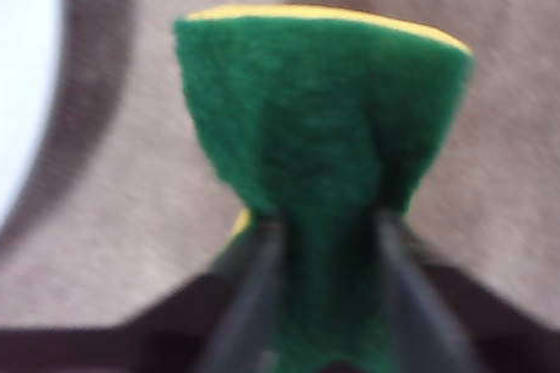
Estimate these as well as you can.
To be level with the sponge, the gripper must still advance 0.011 m.
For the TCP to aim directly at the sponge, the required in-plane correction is 0.002 m to the left and 0.025 m up.
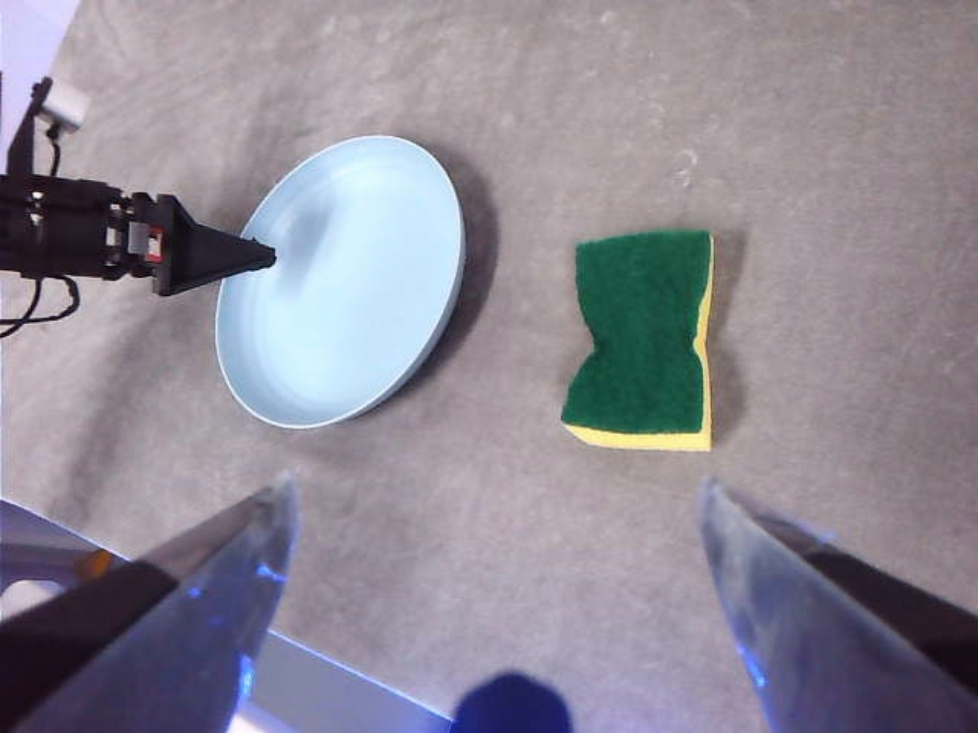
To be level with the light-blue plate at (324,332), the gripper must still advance 0.323 m.
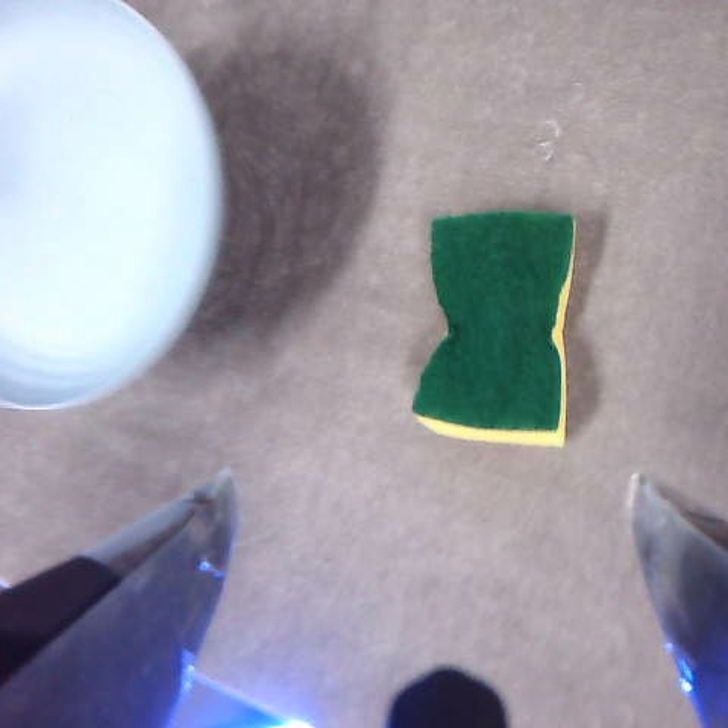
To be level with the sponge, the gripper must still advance 0.155 m.
